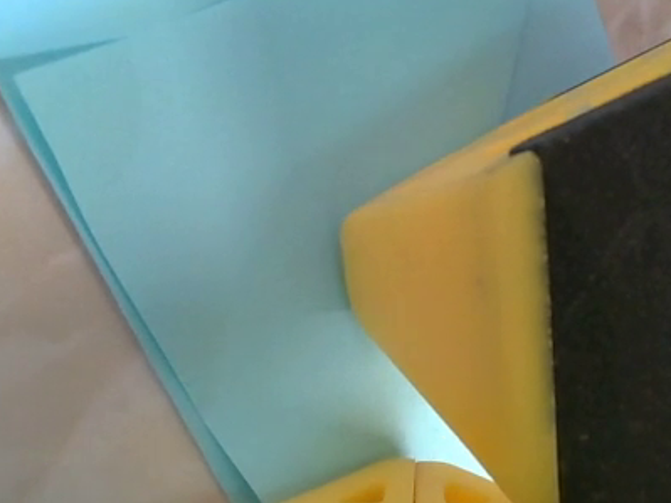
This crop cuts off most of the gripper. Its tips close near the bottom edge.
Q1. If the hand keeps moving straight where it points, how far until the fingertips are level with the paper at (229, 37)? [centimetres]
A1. 1.5 centimetres

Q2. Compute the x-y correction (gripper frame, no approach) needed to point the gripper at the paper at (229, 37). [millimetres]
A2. 23 millimetres to the left and 60 millimetres up

